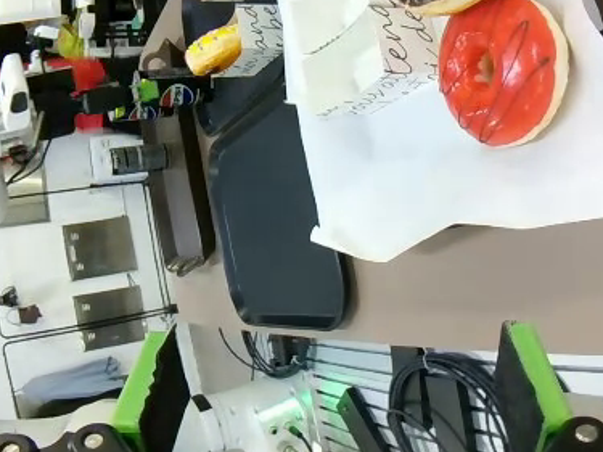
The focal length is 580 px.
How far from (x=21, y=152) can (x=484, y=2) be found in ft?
1.98

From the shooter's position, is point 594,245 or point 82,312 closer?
point 594,245

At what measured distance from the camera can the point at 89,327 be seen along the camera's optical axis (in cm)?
414.9

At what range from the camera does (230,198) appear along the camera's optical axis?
0.82 m

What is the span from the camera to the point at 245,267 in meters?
0.82

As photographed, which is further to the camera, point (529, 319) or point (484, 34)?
point (529, 319)

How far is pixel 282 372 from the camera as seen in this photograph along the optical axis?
1.07 meters

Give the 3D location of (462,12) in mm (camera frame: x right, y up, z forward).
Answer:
(96, 127, 322)

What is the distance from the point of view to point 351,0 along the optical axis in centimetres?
40.2

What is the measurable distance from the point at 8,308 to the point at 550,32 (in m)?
4.31

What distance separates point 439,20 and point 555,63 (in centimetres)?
12.1

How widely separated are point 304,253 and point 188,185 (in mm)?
340

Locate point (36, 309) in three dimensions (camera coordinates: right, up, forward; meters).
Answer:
(-1.961, -0.645, 3.987)

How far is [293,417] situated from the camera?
1043 mm

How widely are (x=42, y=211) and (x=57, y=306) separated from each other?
713mm

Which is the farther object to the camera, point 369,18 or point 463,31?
point 369,18

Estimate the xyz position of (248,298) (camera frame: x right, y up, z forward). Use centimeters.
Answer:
(-7.6, -10.4, 82.5)

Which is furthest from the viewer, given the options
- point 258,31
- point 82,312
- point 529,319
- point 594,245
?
point 82,312

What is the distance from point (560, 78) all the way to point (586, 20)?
3.6cm

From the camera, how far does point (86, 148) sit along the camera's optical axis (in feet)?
13.80

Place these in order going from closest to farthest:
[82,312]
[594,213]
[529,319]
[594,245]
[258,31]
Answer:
1. [594,213]
2. [594,245]
3. [529,319]
4. [258,31]
5. [82,312]

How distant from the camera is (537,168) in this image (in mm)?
322

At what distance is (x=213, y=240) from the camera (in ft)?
3.03
